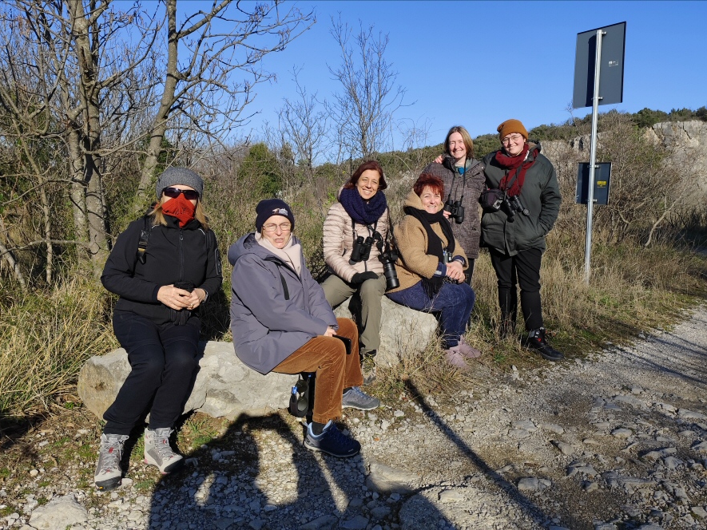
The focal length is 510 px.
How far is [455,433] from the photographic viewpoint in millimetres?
3337

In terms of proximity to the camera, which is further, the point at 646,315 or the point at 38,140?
the point at 646,315

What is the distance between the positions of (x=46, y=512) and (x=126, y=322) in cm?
106

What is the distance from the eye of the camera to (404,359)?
4078 millimetres

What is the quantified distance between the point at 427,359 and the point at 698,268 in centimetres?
681

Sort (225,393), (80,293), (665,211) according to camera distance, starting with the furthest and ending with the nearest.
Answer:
(665,211) → (80,293) → (225,393)

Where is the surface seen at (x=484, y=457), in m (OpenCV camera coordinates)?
(0.77, 1.13, 3.02)

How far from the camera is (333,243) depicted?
4207 mm

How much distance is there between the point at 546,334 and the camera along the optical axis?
5100 mm

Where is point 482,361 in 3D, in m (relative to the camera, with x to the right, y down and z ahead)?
(1.14, 0.85, 4.53)

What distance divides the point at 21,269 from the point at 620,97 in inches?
267

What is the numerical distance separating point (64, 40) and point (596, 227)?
9.01m

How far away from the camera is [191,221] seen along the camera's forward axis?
3.35 m

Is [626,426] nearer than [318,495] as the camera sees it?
No

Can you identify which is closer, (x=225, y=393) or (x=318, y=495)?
(x=318, y=495)

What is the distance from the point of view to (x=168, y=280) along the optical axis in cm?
324

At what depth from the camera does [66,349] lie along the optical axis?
12.3ft

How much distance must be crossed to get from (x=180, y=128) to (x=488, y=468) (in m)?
4.40

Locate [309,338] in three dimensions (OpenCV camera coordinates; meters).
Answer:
(-0.26, 0.44, 3.10)

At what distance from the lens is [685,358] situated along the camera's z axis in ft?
15.6

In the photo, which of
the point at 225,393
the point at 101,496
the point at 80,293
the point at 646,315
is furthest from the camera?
the point at 646,315

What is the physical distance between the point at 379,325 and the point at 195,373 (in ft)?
4.75

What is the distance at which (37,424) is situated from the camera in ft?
10.5
